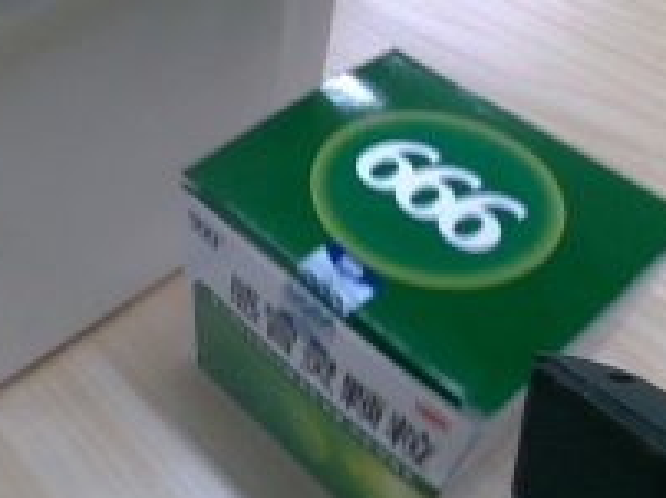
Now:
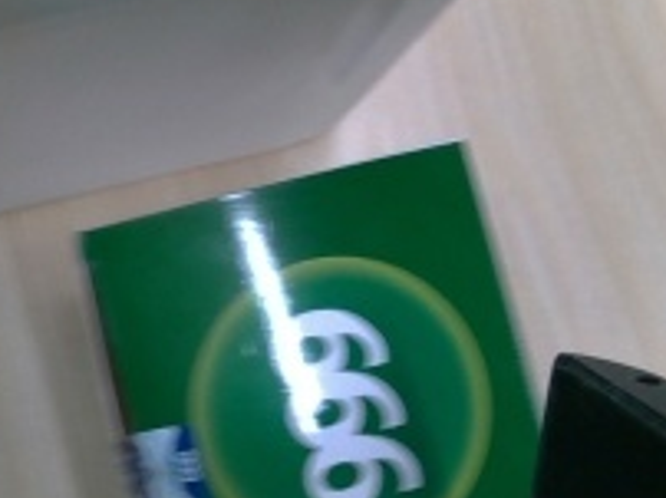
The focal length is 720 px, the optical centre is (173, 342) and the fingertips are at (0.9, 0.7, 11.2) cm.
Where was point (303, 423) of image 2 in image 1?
[414, 209]
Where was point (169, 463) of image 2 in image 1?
[335, 269]
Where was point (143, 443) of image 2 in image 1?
[307, 268]
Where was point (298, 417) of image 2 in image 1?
[407, 206]
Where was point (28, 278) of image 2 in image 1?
[129, 374]
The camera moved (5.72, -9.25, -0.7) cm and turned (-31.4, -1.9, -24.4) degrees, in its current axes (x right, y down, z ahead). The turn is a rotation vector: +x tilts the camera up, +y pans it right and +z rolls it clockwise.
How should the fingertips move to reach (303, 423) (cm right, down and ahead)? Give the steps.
In image 1: (414, 209)
Lens distortion: small
With the camera's turn undone = (414, 209) rotated by (31.4, 1.9, 24.4) degrees = (647, -120)
Parallax in y = -120 - 423 = -543 px
Pixels from centre = -120 - 342 = -462 px
Depth = (focal length * move down - pixels from centre * move ahead) / parallax = (720 * (-9.25) - (-462) * (-0.7)) / (-543) = (-6660 - 323.4) / (-543) = -6983.4 / (-543) = 12.9 cm
Right of the camera = (x - centre x) * depth / focal length = (303 - 173) * 12.9 / 720 = 2.3 cm
Down from the camera = (y - centre y) * depth / focal length = (423 - 342) * 12.9 / 720 = 1.5 cm
From the fingertips = (right, down, depth) - fingertips = (2.3, 1.5, 12.9) - (0.9, 0.7, 11.2) = (1.4, 0.8, 1.7) cm
Between the fingers? maybe
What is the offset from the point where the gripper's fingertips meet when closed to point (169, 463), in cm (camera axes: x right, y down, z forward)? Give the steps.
In image 1: (335, 269)
Lens distortion: small
With the camera's turn undone = (335, 269) rotated by (31.4, 1.9, 24.4) degrees = (512, -84)
Parallax in y = -84 - 463 = -547 px
Pixels from centre = -84 - 342 = -426 px
Depth = (focal length * move down - pixels from centre * move ahead) / parallax = (720 * (-9.25) - (-426) * (-0.7)) / (-547) = (-6660 - 298.2) / (-547) = -6958.2 / (-547) = 12.7 cm
Right of the camera = (x - centre x) * depth / focal length = (169 - 173) * 12.7 / 720 = -0.1 cm
Down from the camera = (y - centre y) * depth / focal length = (463 - 342) * 12.7 / 720 = 2.1 cm
From the fingertips = (right, down, depth) - fingertips = (-0.1, 2.1, 12.7) - (0.9, 0.7, 11.2) = (-1.0, 1.4, 1.5) cm
Between the fingers? no
